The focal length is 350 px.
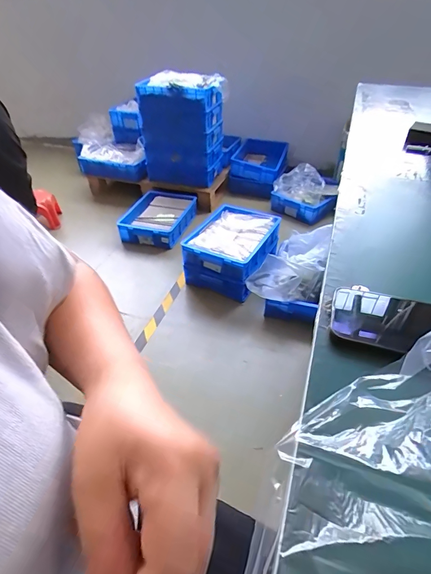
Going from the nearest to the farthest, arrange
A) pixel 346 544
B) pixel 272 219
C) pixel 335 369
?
pixel 346 544
pixel 335 369
pixel 272 219

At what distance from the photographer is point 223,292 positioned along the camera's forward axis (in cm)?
152.3

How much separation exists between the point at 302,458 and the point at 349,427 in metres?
0.039

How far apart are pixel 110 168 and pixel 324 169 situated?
1.375 meters

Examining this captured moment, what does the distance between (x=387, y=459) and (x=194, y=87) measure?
6.899 feet

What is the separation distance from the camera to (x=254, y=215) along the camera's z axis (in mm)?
1578

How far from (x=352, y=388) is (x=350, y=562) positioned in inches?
4.29

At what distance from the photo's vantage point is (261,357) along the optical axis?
4.202 ft

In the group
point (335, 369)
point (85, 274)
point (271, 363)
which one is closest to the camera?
point (335, 369)

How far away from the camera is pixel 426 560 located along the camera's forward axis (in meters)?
0.197

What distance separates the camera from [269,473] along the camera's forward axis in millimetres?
929

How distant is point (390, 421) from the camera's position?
241 mm

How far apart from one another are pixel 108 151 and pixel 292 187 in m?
1.253

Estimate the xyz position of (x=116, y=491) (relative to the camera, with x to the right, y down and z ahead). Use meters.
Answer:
(-0.046, 0.096, 0.163)

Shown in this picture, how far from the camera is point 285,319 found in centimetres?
136.4

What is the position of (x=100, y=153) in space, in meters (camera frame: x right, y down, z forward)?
(-0.766, -0.890, 2.327)

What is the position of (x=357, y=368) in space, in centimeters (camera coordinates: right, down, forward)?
(12.1, 6.9, 29.7)

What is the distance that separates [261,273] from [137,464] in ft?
4.014

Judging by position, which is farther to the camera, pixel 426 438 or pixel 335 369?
pixel 335 369

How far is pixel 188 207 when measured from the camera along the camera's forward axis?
200.0cm

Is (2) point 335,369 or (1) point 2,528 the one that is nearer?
(1) point 2,528

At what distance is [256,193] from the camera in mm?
2182
